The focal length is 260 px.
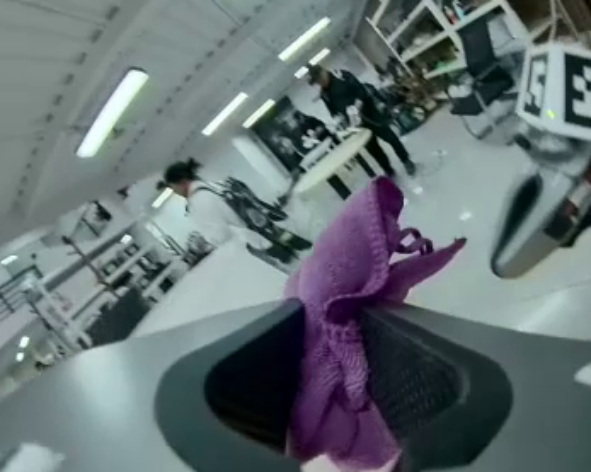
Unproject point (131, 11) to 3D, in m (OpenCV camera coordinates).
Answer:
(-1.329, -1.595, 1.322)

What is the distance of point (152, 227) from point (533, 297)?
180.65 inches

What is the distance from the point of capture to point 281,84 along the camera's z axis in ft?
13.489

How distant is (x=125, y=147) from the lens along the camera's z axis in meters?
3.634

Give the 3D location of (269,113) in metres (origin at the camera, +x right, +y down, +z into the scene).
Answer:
(-0.520, -2.252, 4.407)

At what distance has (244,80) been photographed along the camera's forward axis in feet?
13.581

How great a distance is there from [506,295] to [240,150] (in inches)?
180.05

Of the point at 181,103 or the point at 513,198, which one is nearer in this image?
the point at 513,198

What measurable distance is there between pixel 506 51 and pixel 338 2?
3.479 m

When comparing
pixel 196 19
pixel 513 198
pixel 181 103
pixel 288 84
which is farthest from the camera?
pixel 288 84

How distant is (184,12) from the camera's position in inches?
73.99

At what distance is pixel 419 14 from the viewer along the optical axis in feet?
6.965

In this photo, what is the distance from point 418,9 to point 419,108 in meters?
1.886

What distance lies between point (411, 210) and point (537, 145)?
2186mm

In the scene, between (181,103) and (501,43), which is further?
(181,103)

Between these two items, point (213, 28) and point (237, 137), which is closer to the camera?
point (213, 28)

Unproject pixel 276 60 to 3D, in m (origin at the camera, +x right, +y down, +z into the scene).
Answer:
(-0.415, -3.121, 3.929)

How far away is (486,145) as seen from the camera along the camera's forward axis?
6.009 ft

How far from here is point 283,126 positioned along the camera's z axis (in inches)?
177.21

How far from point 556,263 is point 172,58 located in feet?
12.751

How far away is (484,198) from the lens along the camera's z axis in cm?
150.3

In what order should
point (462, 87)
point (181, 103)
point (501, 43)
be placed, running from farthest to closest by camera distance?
1. point (181, 103)
2. point (462, 87)
3. point (501, 43)

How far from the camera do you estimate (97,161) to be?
3.304 metres
